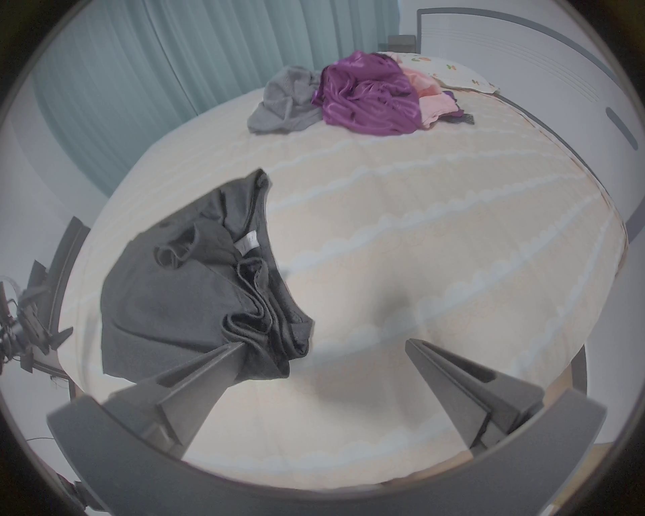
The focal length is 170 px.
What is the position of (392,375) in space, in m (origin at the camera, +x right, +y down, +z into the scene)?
(0.047, 0.077, 0.098)

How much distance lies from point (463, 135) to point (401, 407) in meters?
0.388

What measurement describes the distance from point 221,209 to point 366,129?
0.770 feet

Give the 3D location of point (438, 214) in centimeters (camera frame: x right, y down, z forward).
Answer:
(11.3, -4.3, 14.7)

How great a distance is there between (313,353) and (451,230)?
158 millimetres

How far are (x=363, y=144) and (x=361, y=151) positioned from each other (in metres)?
0.023

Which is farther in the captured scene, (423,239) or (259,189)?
(259,189)

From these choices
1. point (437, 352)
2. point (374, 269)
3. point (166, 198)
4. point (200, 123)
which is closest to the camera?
point (437, 352)

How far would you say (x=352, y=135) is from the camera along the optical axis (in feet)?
0.768

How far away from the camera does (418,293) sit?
120mm

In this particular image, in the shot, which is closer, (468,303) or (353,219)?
(468,303)

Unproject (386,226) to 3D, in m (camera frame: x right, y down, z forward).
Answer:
(0.058, -0.029, 0.150)

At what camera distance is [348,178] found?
0.186 m

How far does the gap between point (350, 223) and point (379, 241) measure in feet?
0.103

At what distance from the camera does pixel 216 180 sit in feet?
0.786

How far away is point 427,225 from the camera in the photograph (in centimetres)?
14.4

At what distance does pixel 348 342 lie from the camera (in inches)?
4.46

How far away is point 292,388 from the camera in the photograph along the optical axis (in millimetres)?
104

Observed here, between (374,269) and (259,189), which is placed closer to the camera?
(374,269)

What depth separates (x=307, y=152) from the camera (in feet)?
0.742

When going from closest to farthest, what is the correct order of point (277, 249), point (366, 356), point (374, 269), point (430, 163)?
1. point (366, 356)
2. point (374, 269)
3. point (277, 249)
4. point (430, 163)

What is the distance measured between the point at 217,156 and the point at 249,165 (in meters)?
0.126

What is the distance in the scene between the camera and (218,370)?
2.46 inches
